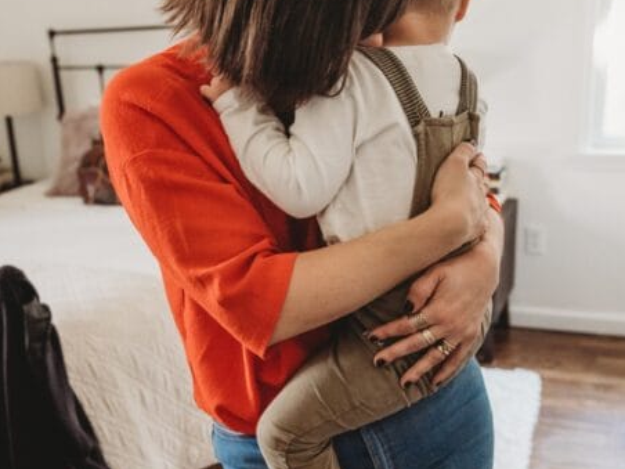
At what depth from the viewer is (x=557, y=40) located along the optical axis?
106 inches

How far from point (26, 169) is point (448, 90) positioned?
11.4 feet

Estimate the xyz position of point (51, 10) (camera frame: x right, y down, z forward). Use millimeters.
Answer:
(-1314, -1129, 3506)

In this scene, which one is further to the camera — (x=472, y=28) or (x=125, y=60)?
(x=125, y=60)

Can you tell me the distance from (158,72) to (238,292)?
23cm

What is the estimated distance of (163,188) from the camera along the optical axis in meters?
0.62

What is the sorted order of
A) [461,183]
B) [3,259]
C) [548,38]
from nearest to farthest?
[461,183]
[3,259]
[548,38]

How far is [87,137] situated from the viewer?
10.2 feet

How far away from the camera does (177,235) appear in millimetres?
621

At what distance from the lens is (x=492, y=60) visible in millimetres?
2774

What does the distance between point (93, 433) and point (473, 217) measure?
1.16m

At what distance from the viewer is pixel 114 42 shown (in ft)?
11.2

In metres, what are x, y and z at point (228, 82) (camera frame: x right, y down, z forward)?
(-0.08, -0.14, 0.66)

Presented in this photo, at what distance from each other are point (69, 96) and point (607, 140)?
2584mm

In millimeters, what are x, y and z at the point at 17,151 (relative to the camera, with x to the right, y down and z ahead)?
(-1609, -452, 3801)

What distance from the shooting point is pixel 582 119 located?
2751 mm

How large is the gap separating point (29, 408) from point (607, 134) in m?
2.36

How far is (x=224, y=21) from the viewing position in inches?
24.2

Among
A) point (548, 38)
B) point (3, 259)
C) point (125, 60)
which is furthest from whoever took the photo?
point (125, 60)

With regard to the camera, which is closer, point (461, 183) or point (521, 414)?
point (461, 183)

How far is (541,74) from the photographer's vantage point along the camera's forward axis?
2.74 metres

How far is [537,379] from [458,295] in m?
2.00

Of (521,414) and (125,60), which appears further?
(125,60)
